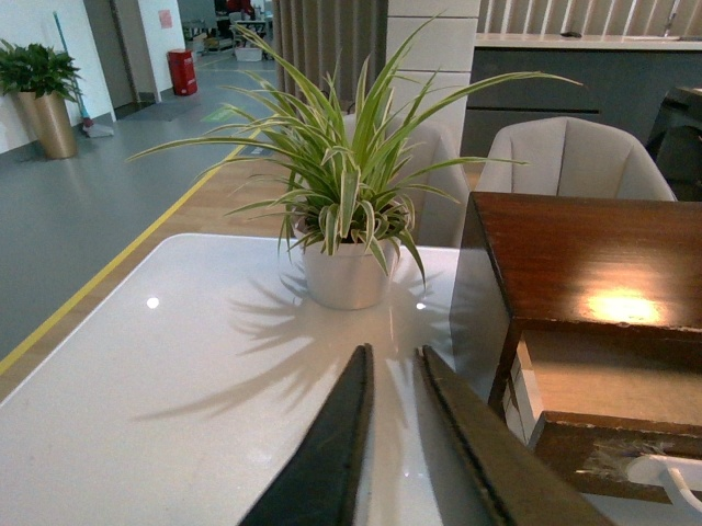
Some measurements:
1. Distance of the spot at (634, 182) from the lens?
The depth is 41.9 in.
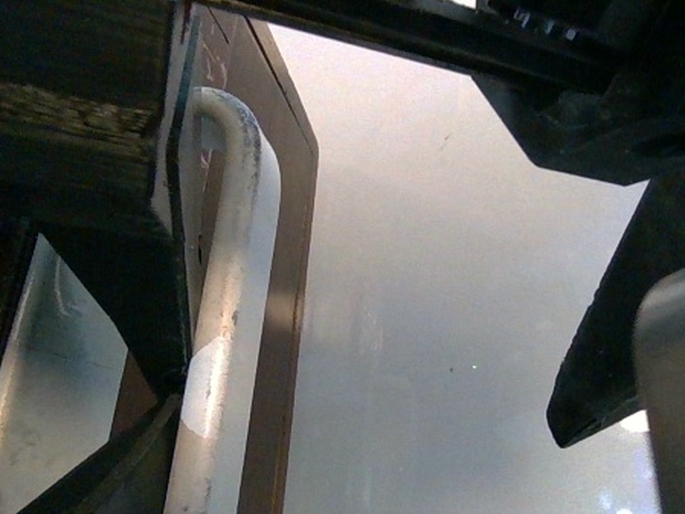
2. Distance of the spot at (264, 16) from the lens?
The depth is 2.5 in.
